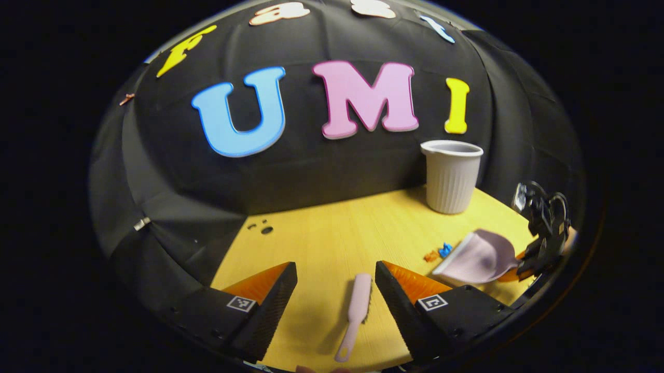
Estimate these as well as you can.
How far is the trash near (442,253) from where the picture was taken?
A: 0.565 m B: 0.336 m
B
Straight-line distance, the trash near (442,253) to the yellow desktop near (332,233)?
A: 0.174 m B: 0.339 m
B
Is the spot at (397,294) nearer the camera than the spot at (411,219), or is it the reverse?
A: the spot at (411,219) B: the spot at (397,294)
B
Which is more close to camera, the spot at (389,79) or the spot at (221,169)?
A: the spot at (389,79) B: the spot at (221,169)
A
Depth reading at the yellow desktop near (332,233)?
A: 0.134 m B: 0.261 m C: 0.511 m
C
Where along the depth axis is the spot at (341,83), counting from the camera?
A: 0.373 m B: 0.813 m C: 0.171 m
A
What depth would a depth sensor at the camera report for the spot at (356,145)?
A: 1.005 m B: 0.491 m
B
